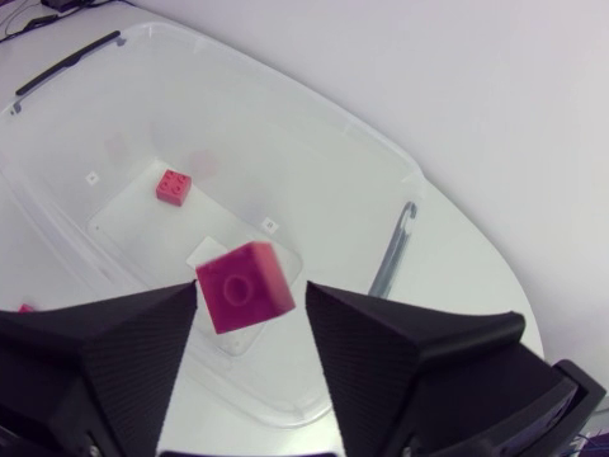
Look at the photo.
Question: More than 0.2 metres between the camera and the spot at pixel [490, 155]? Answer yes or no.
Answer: Yes

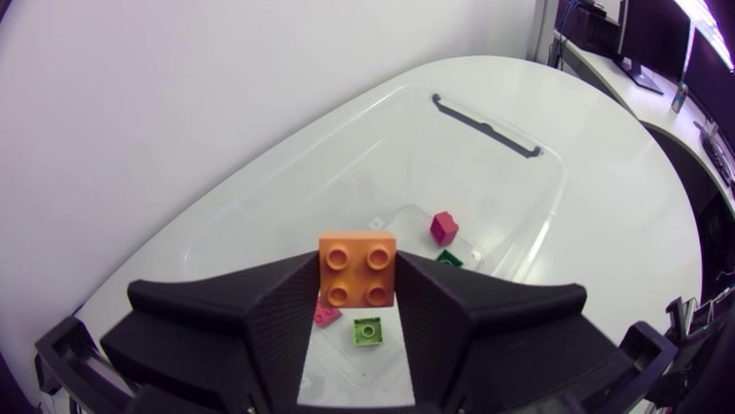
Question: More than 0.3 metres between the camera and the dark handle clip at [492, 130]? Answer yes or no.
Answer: No

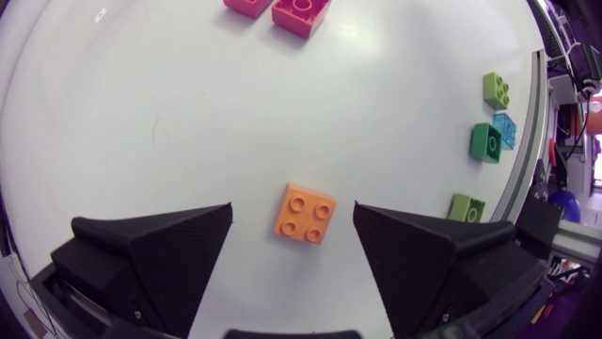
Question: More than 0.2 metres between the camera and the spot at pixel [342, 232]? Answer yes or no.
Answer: No

